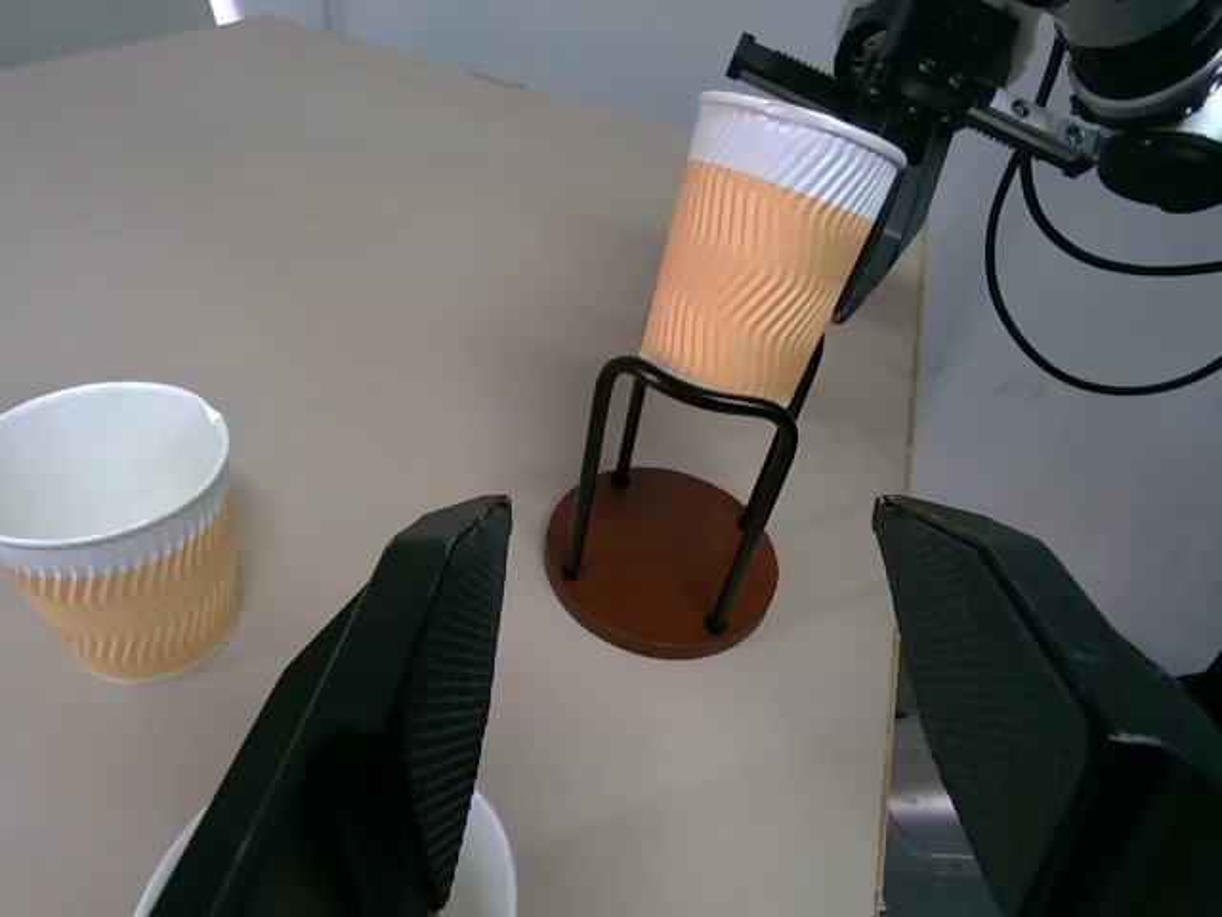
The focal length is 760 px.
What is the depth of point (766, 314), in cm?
24.7
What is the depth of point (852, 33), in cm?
27.2
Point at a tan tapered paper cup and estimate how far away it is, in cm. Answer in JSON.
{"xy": [787, 182], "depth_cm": 22.5}
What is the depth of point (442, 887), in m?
0.07
